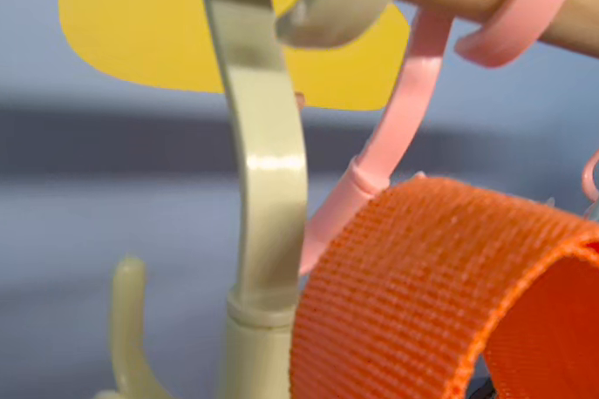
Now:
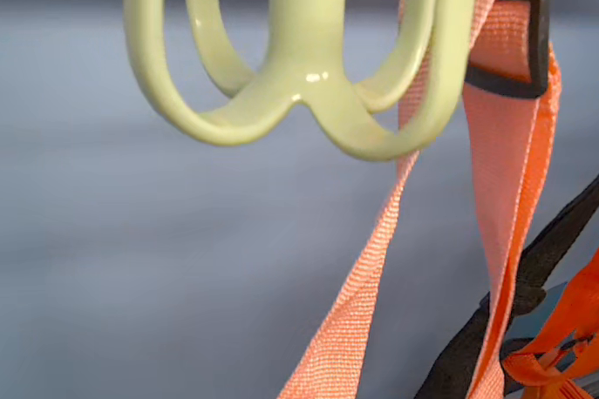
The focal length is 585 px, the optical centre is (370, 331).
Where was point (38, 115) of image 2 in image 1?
out of view
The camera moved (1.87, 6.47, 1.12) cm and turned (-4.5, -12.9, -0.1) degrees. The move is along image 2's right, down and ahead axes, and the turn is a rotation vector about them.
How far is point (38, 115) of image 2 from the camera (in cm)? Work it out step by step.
In image 1: out of view, so can't triangulate
Estimated depth ≈ 30.3 cm
